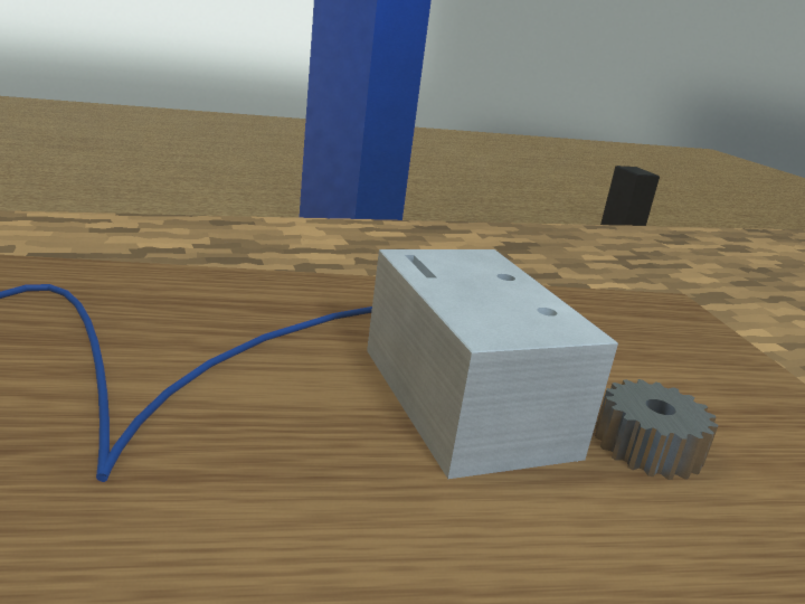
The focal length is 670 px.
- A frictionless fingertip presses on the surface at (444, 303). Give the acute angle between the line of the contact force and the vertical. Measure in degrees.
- 0 degrees
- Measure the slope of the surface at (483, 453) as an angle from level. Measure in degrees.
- 90 degrees
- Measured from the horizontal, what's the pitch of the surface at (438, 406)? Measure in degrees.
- 90 degrees
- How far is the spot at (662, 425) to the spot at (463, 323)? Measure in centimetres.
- 10 cm
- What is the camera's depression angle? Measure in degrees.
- 23 degrees
